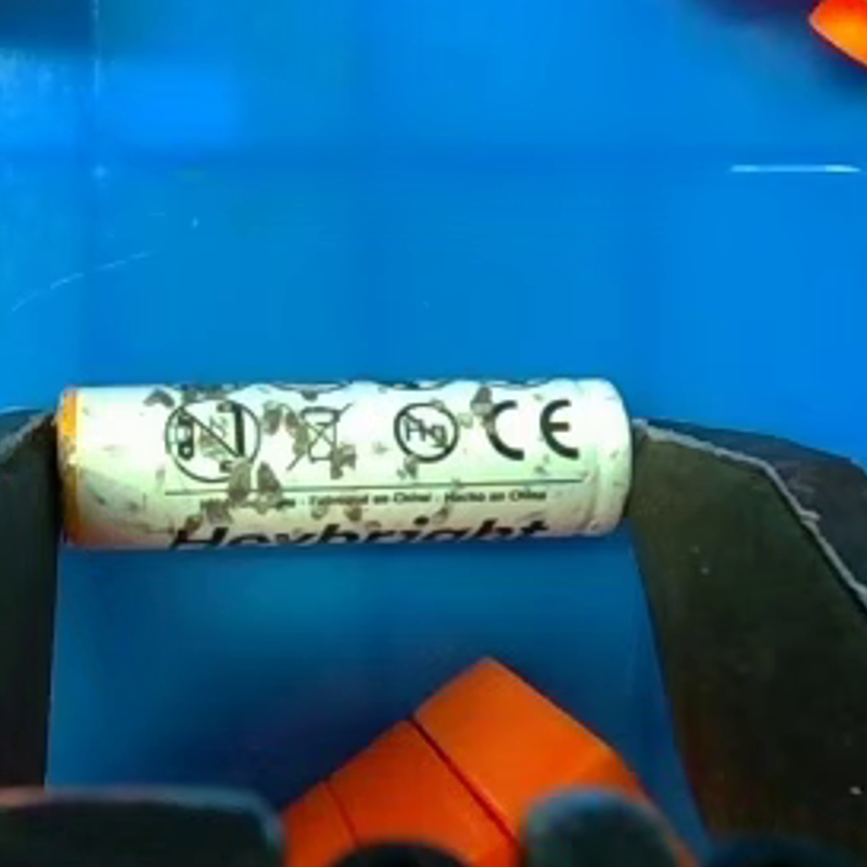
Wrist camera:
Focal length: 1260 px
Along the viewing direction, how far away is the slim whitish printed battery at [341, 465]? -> ~0.104 metres
